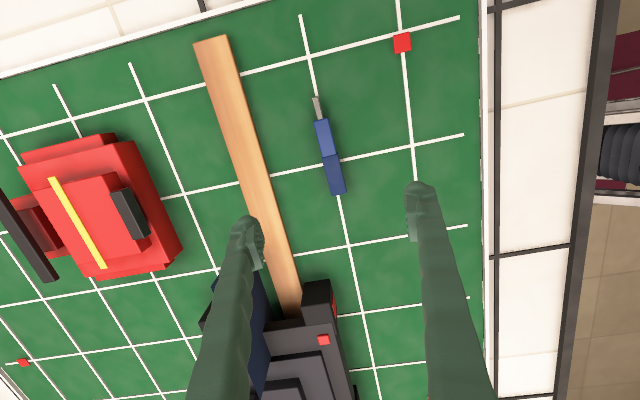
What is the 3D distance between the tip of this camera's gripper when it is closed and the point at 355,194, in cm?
16.2

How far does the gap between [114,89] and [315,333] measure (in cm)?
39.4

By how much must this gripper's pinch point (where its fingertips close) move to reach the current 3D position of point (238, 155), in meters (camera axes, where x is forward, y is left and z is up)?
(0.137, 0.108, 0.064)

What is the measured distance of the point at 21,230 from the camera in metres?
0.300

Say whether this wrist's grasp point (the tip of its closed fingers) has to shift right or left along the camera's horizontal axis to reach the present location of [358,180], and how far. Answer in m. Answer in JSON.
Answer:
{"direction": "right", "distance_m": 0.042}

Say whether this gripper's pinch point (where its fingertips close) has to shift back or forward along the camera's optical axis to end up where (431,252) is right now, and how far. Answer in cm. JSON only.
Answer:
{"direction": "back", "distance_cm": 7.8}

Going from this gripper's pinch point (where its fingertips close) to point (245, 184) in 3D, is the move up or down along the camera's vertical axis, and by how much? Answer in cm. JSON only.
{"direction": "up", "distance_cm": 3.0}

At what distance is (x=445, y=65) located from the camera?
0.276 m

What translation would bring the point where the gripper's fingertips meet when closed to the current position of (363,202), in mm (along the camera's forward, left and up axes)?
(160, -50, 7)

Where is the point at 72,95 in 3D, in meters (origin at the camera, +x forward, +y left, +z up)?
(0.302, 0.297, 0.125)

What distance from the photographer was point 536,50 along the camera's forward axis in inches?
10.73

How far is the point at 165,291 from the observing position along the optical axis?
15.56 inches

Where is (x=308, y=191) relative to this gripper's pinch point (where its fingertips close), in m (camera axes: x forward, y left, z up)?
(0.158, 0.023, 0.021)

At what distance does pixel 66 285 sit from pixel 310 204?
0.414 m

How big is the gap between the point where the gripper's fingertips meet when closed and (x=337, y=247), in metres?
0.191

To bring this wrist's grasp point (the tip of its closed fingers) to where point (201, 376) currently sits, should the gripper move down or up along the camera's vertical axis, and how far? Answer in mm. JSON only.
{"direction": "down", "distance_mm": 37}

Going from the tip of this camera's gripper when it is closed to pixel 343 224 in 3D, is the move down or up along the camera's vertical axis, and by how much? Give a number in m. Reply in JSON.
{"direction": "down", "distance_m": 0.023}

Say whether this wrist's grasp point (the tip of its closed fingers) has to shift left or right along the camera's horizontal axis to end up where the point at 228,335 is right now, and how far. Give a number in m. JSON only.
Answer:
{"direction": "left", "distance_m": 0.037}

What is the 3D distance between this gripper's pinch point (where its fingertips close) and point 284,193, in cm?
17.0

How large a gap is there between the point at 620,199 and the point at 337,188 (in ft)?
2.320
